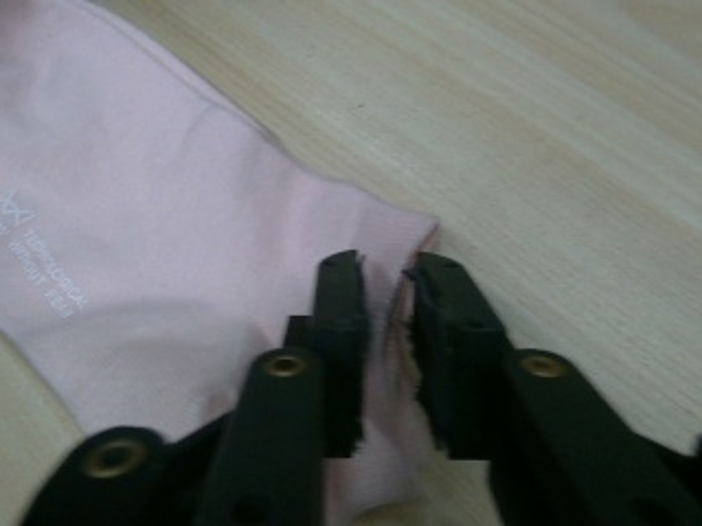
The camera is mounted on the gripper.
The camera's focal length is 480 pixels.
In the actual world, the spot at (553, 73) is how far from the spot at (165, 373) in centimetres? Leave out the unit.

13.6

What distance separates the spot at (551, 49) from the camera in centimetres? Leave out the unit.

14.7

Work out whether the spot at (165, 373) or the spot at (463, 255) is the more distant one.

spot at (463, 255)

